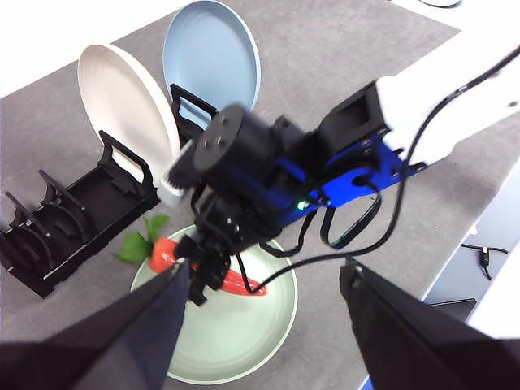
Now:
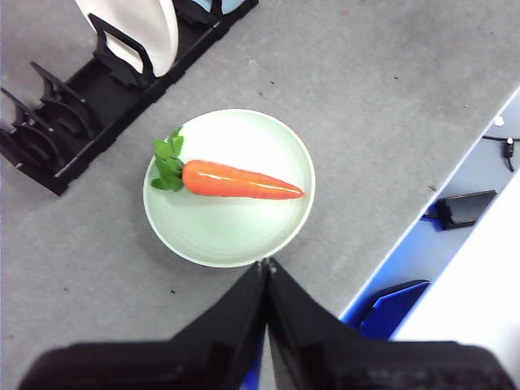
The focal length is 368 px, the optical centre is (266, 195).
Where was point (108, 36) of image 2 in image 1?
[114, 149]
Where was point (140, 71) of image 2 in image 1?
[141, 181]
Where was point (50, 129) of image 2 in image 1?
[47, 234]
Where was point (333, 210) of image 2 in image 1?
[315, 324]
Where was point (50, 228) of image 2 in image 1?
[29, 332]
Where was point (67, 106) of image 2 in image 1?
[66, 210]
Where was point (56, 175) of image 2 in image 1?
[44, 278]
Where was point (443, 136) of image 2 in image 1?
[416, 255]
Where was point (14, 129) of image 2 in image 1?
[10, 229]
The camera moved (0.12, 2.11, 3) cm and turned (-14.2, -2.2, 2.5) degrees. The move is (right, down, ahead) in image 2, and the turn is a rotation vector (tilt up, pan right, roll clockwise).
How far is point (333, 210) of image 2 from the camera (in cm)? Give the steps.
Same point in image 1: (315, 324)
Lens distortion: small
With the camera's turn undone = (315, 324) rotated by (14.2, 2.2, -2.5) degrees = (330, 226)
Parallax in y = 226 − 210 = 16 px
Pixels from centre = 226 − 195 = 31 px
Depth = (focal length × move down − pixels from centre × move ahead) ÷ parallax = (368 × 2.11 − 31 × 3) ÷ 16 = (776.48 − 93) ÷ 16 = 683.48 ÷ 16 = 42.7 cm
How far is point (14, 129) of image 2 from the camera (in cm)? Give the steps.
Same point in image 1: (10, 229)
Lens distortion: small
With the camera's turn undone = (10, 229) rotated by (14.2, 2.2, -2.5) degrees = (29, 148)
Parallax in y = 148 − 129 = 19 px
Pixels from centre = 148 − 195 = -47 px
Depth = (focal length × move down − pixels from centre × move ahead) ÷ parallax = (368 × 2.11 − (-47) × 3) ÷ 19 = (776.48 − (-141)) ÷ 19 = 917.48 ÷ 19 = 48.3 cm
